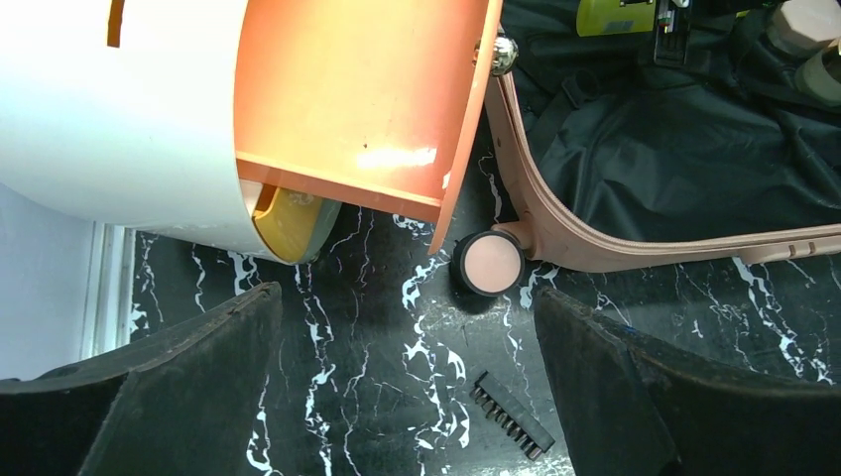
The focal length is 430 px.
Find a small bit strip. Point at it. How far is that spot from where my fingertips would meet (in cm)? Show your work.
Where the fingertips would meet: at (405, 293), depth ≈ 14.9 cm
Small bit strip: at (511, 415), depth ≈ 35.2 cm
Forward = object depth - fingertip depth = 35.2 - 14.9 = 20.3 cm
Right of the fingertips ≈ 8.4 cm
Down from the fingertips ≈ 12.5 cm
Distance = √(forward² + right² + down²) = √(20.3² + 8.4² + 12.5²) = 25.3 cm
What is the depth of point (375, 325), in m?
0.381
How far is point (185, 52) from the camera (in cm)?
18.1
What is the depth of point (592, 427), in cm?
10.2
